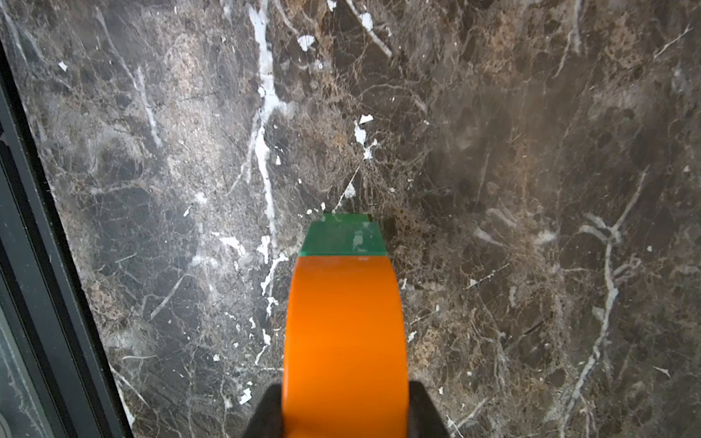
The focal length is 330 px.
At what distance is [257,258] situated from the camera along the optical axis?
23.7cm

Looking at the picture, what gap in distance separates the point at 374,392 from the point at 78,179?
24.7 cm

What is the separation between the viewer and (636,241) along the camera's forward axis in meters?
0.238

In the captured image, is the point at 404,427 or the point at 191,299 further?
the point at 191,299

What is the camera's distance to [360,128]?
216mm

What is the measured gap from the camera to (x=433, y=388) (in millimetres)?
267

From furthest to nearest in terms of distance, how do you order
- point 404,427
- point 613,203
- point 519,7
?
point 613,203 > point 519,7 > point 404,427

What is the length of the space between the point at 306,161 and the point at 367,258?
0.413ft

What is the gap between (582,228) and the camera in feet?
0.772

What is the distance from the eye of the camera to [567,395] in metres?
0.270

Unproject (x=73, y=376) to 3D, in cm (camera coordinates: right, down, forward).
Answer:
(-22.1, 11.7, 25.8)

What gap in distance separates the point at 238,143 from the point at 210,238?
67 mm

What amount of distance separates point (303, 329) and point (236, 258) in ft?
0.536

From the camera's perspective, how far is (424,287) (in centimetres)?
24.5

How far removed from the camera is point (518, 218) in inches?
9.16

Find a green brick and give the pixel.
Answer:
(343, 237)

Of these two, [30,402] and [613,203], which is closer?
[613,203]

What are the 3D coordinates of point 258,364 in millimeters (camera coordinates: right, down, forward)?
(-73, 107, 259)
